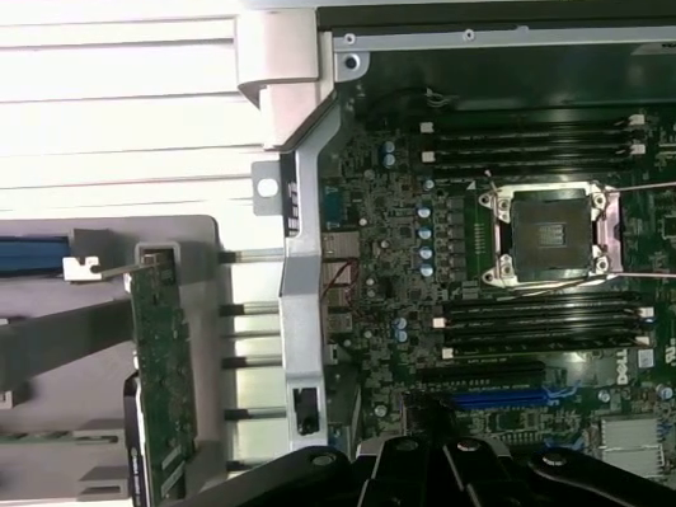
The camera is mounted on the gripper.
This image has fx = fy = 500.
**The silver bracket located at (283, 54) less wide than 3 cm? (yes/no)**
No.

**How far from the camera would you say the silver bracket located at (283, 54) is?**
About 20.5 cm.

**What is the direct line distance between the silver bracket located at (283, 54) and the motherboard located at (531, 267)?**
About 22.9 cm.

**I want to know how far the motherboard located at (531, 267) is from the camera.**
About 36.0 cm.

